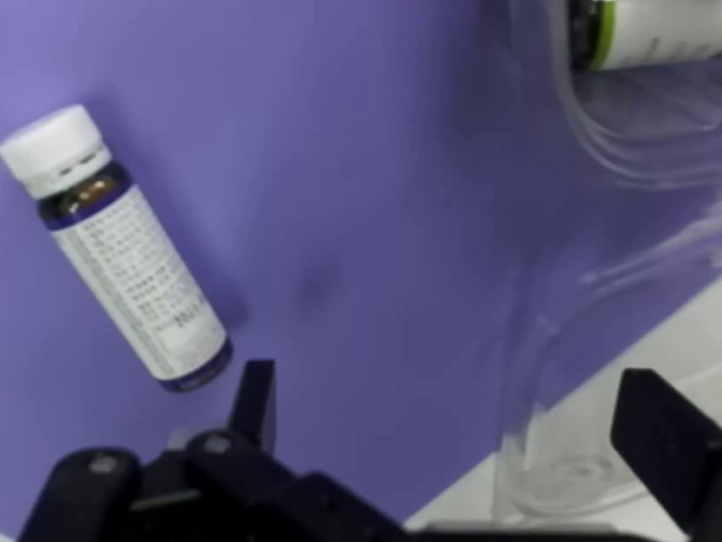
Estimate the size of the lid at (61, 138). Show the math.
True span ≈ 2.2 cm
Edge pixels: (14, 174), (91, 117)
Apparent span = √((91 − 14)² + (174 − 117)²) = 96 px
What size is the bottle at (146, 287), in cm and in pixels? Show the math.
True span ≈ 8.0 cm
Edge pixels: (35, 121), (208, 380)
Apparent span = √((208 − 35)² + (380 − 121)²) = 311 px
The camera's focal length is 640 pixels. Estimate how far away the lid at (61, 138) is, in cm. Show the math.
Distance = focal length × true span / apparent span = 640 × 2.2 / 96 = 14.7 cm
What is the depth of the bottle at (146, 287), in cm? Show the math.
Distance = focal length × true span / apparent span = 640 × 8.0 / 311 = 16.5 cm
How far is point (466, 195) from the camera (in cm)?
19.4
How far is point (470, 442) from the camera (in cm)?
24.4
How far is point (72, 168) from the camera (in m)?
0.148
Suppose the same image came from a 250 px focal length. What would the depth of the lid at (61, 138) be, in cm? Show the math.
Distance = focal length × true span / apparent span = 250 × 2.2 / 96 = 5.7 cm
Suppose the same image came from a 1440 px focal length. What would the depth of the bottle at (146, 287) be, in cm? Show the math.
Distance = focal length × true span / apparent span = 1440 × 8.0 / 311 = 37.0 cm
